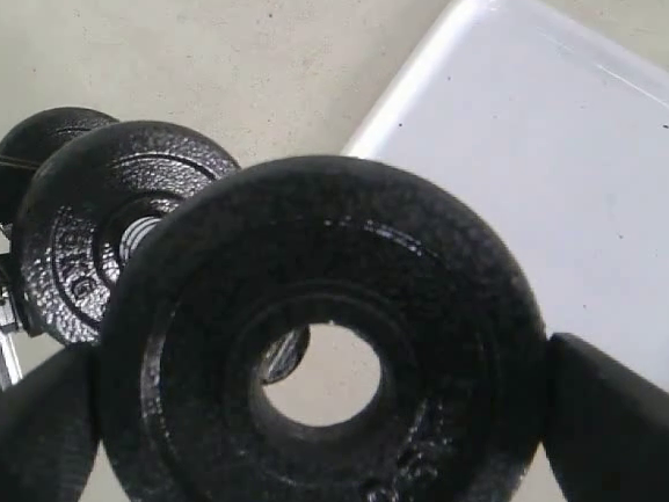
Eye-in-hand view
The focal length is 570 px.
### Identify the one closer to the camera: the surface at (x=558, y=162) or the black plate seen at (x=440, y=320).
black plate seen at (x=440, y=320)

